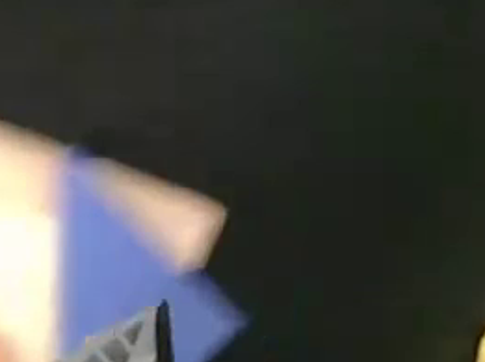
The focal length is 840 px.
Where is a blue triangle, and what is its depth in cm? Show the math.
Location: (116, 277)
Edge pixels: (62, 340), (152, 247)
Apparent span = √((152 - 62)² + (340 - 247)²) = 129 px
True span ≈ 2.6 cm
Depth = focal length × true span / apparent span = 840 × 2.6 / 129 = 16.9 cm
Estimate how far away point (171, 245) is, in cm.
17.1
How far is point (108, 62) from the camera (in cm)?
16.1
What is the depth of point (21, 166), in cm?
15.7
